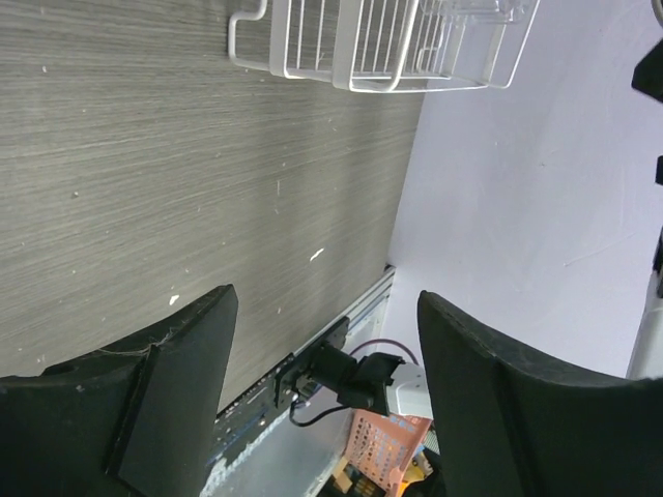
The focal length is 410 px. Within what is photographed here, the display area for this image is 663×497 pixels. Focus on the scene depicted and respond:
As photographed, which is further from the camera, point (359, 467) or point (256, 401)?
point (359, 467)

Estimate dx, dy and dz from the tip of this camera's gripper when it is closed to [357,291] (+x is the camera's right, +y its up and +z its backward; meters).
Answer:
(0.050, -0.059, -0.595)

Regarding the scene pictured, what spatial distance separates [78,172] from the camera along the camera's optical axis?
9.54 inches

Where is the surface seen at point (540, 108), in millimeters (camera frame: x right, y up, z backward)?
(337, 230, -648)

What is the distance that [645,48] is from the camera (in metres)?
0.56

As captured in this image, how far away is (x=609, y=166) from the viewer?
24.80 inches

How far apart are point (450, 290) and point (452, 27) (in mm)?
489

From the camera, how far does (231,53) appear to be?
0.30m

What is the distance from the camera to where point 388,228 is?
76.7cm

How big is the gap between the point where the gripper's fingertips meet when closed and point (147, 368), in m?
0.08

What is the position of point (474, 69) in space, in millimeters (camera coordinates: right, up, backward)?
(241, 303, -674)

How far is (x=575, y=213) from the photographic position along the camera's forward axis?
67.8 centimetres

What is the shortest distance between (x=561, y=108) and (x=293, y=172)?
47.3 cm

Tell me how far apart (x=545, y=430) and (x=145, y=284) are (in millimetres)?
313

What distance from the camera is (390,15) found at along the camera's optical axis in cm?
48.9

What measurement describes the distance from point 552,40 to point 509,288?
1.403 ft

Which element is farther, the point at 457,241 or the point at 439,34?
the point at 457,241

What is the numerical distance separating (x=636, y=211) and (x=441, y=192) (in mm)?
311

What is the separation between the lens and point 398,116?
61.7 cm

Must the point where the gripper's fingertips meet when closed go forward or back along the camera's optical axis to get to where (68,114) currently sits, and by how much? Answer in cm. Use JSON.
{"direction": "forward", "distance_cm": 7.7}

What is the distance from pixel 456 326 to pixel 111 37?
0.25 m

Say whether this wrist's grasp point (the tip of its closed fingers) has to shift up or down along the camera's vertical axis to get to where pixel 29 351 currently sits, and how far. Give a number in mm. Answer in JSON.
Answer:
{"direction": "down", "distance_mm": 48}

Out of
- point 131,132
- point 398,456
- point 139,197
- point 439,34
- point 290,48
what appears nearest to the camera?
point 131,132

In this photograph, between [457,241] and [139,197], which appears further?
[457,241]

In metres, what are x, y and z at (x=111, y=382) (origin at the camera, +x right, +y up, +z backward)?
(-0.036, -0.021, -0.065)

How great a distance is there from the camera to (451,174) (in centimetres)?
75.6

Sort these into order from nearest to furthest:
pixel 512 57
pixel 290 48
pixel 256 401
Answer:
pixel 290 48 < pixel 256 401 < pixel 512 57
